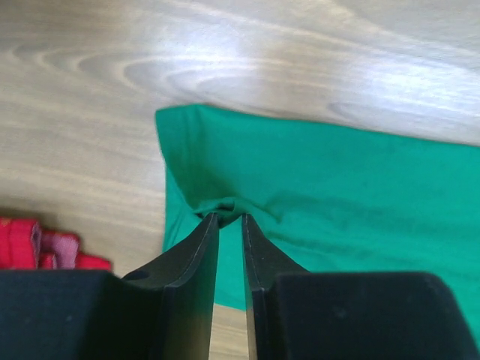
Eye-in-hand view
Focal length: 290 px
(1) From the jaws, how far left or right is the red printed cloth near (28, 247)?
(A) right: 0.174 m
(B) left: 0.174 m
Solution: B
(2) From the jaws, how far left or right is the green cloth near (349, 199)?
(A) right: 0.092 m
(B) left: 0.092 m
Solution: A
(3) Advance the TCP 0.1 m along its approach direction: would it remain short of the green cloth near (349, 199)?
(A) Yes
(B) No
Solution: B
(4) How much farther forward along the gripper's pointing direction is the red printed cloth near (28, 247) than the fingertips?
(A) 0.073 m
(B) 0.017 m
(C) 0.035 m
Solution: C
